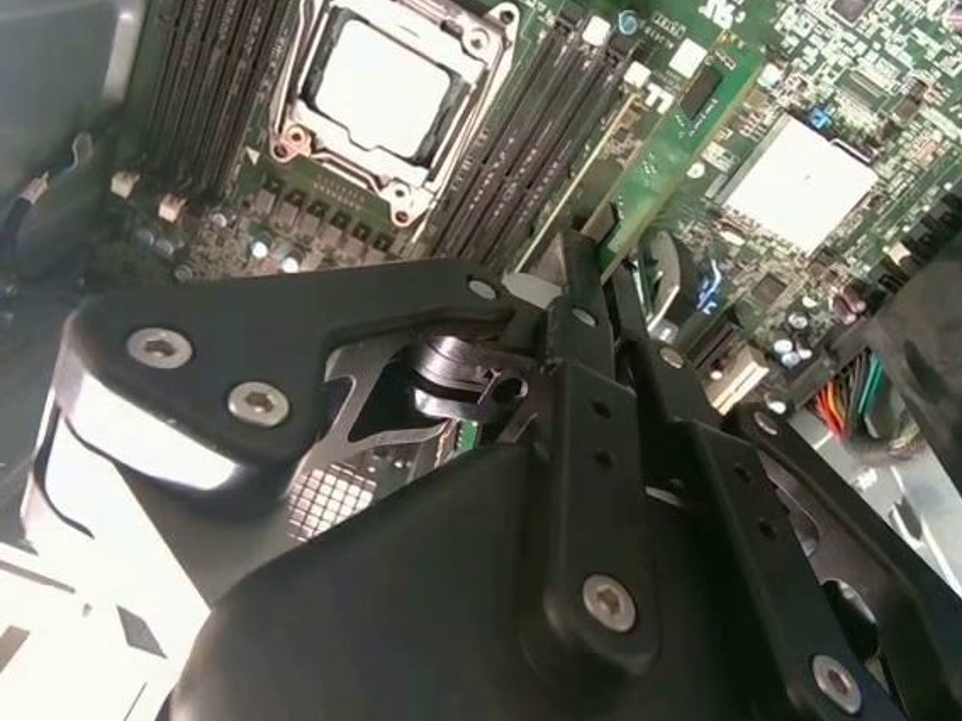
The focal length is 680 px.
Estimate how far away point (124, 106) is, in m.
0.27
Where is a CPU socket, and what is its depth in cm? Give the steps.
Position in the image: (394, 75)
Edges: (298, 23), (480, 122)
Size in the image = √((480 - 298)² + (122 - 23)²) = 207 px
Actual size ≈ 7.6 cm
Distance from the camera = focal length · actual size / size in the image = 680 · 7.6 / 207 = 25.0 cm
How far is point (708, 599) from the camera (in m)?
0.08
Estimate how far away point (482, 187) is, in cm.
27.9
